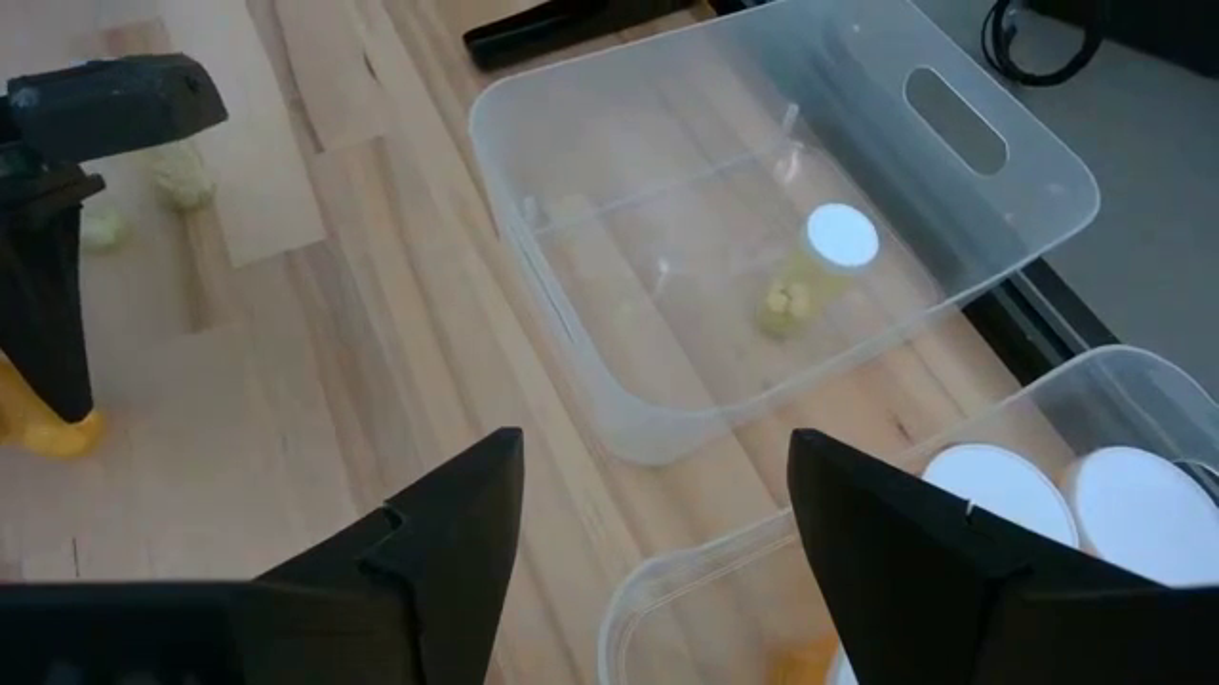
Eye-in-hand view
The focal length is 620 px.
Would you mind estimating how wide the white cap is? My estimate is 26 mm.
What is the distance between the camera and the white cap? Looks like 219 mm.
